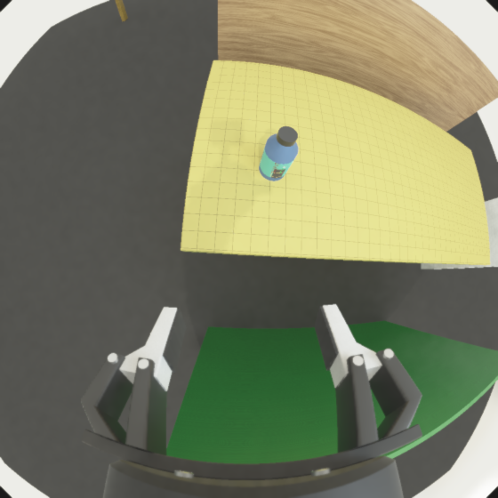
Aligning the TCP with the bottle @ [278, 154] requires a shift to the right.
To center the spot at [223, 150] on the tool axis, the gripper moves 5cm left and 6cm up.
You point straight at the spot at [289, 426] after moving 8cm right and 38cm down.
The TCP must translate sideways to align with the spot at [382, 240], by 29cm right.
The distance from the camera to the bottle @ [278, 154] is 30cm.
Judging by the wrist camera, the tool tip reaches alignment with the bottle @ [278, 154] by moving up.
